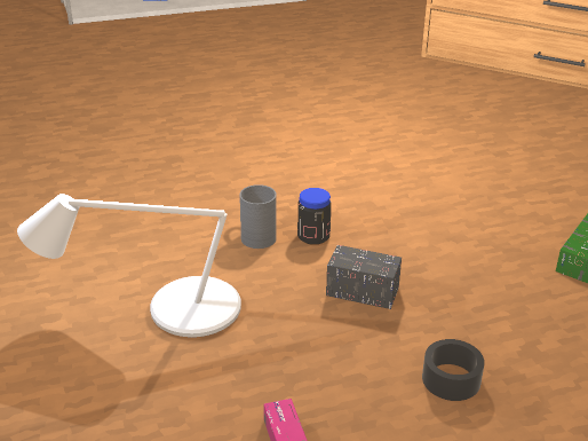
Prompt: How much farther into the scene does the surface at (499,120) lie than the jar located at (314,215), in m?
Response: 0.54 meters

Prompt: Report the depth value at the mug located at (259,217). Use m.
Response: 1.71 meters

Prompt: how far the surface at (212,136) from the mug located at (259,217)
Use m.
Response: 0.52 meters

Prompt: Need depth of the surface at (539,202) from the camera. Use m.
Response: 1.92 meters

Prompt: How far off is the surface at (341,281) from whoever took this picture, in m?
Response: 1.59 meters

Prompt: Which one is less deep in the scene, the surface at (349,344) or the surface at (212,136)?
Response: the surface at (349,344)

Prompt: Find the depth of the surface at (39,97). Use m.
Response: 2.35 meters

